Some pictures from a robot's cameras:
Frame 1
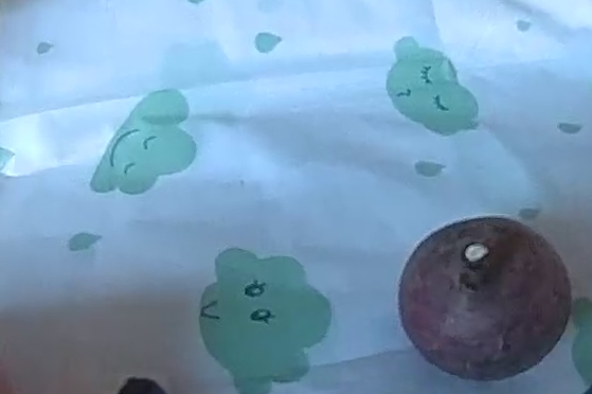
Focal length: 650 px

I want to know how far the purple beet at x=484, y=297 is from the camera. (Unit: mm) roughly 174 millimeters
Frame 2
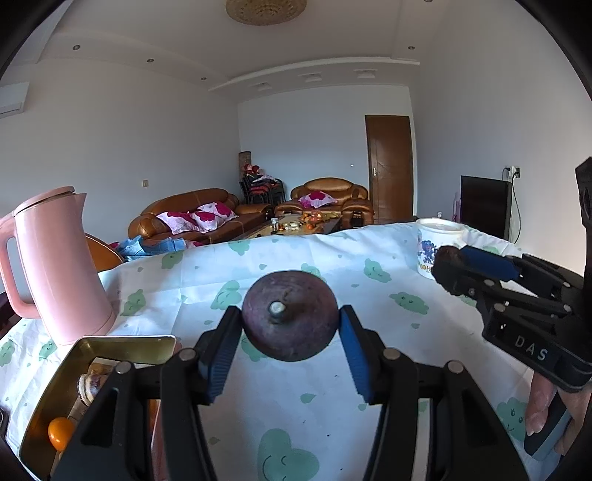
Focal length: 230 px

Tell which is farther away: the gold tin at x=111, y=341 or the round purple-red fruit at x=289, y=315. the gold tin
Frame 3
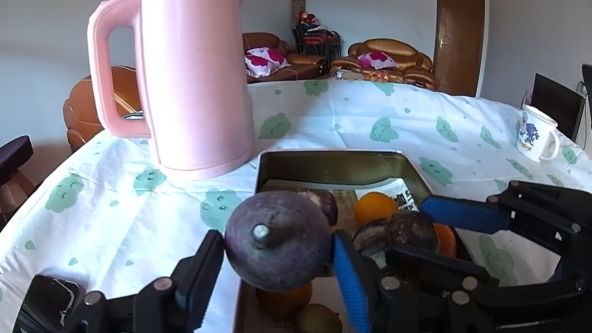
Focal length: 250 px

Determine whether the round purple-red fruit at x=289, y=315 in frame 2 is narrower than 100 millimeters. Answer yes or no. yes
